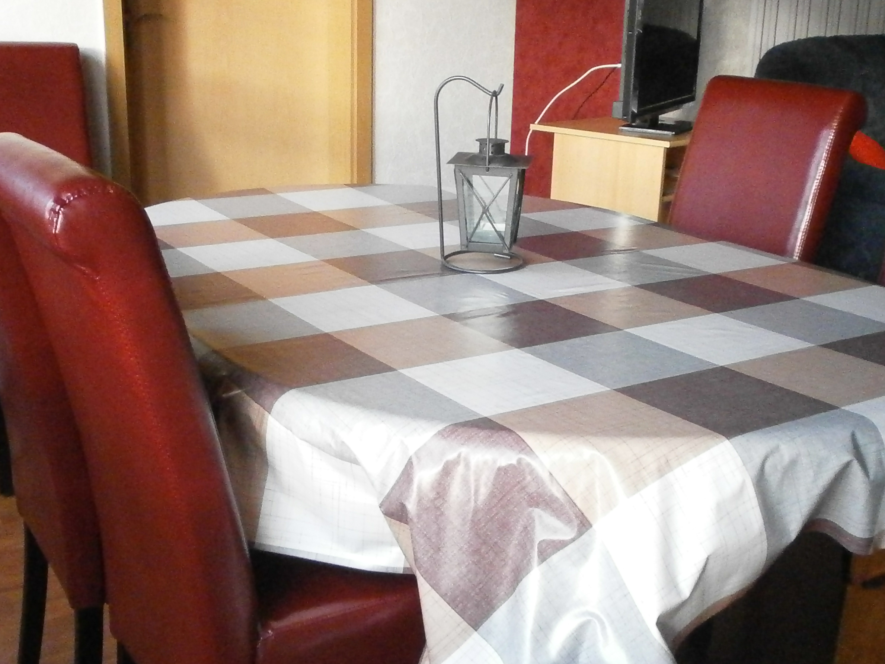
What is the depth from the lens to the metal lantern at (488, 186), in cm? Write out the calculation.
Edge pixels: (478, 81), (485, 274)
True span across the view ≈ 31.5 cm
Span in the image = √((485 − 478)² + (274 − 81)²) = 193 px
Focal length ≈ 1150 px
Depth = focal length × true span ÷ span in the image = 1150 × 31.5 ÷ 193 = 187.7 cm
